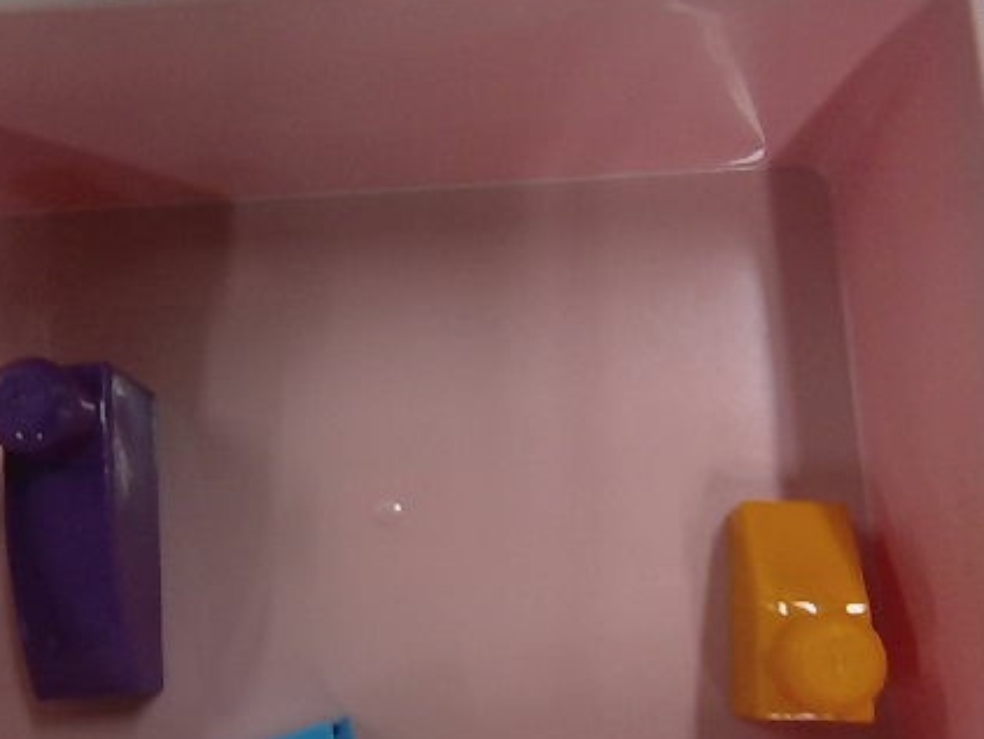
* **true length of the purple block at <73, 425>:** 9.5 centimeters
